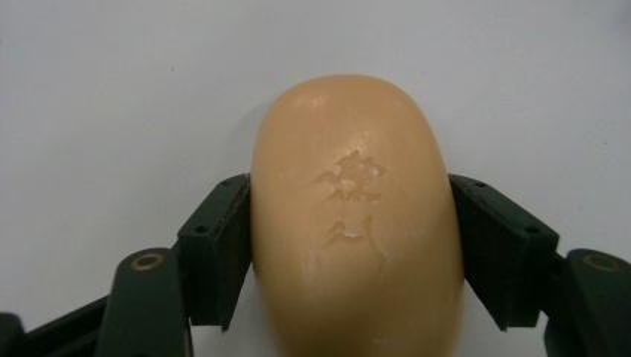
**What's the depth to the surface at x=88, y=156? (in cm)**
12.3

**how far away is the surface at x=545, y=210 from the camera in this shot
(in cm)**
11.1

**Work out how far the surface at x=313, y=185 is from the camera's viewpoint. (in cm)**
7.8

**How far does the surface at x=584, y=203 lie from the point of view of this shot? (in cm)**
11.1

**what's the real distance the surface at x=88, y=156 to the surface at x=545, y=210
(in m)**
0.168

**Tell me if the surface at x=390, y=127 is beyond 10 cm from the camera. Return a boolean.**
false

